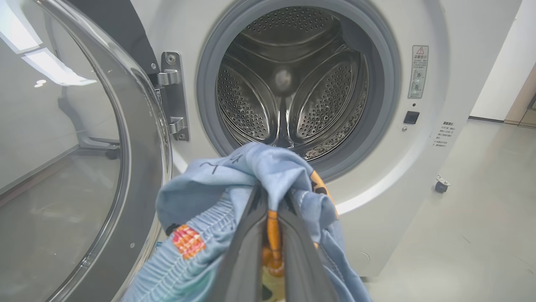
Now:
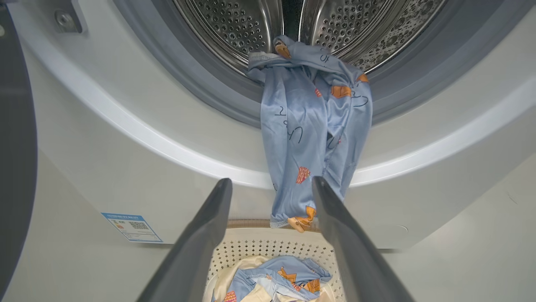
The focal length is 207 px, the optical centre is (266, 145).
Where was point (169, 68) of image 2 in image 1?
[223, 155]
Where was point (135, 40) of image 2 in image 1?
[210, 143]
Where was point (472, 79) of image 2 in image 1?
[371, 157]
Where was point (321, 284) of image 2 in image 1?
out of view
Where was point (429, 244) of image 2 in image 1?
[396, 276]
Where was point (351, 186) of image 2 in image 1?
hidden
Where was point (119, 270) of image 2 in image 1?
out of view
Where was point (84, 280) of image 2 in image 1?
out of view
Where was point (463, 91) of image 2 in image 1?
[369, 162]
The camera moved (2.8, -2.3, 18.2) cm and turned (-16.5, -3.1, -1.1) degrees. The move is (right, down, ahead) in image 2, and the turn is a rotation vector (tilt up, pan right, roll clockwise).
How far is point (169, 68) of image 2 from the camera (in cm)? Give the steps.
Match in image 1: (223, 155)
Lens distortion: small
Corrected for the turn = (223, 155) rotated by (16.5, 3.1, 1.1) degrees = (234, 94)
Disparity in x = 234 − 169 = 65 px
Pixels from centre = 234 − 266 = -32 px
Depth = (focal length × move right − pixels from centre × move ahead) / disparity = (207 × 2.8 − (-32) × 18.2) / 65 = (579.6 − (-582.4)) / 65 = 1162 / 65 = 17.9 cm
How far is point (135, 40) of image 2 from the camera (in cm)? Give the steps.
Match in image 1: (210, 143)
Lens distortion: small
Corrected for the turn = (210, 143) rotated by (16.5, 3.1, 1.1) degrees = (220, 81)
Disparity in x = 220 − 135 = 85 px
Pixels from centre = 220 − 266 = -46 px
Depth = (focal length × move right − pixels from centre × move ahead) / disparity = (207 × 2.8 − (-46) × 18.2) / 85 = (579.6 − (-837.2)) / 85 = 1416.8 / 85 = 16.7 cm
